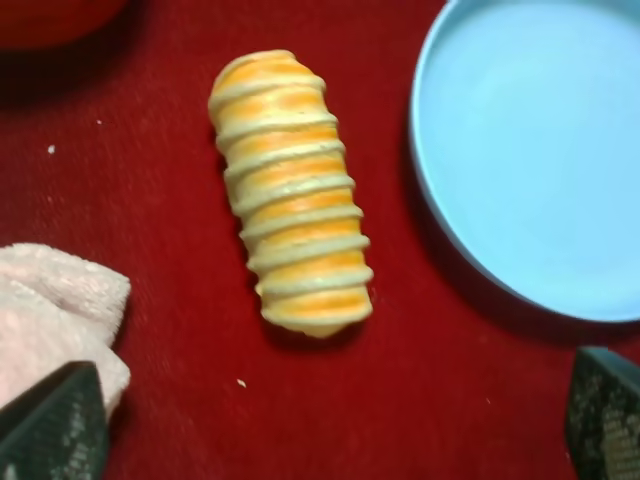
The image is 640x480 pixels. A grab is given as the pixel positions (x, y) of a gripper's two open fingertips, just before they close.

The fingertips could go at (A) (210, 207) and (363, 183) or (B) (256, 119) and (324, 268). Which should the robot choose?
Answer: A

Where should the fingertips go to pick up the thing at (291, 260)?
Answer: [[209, 215], [365, 183]]

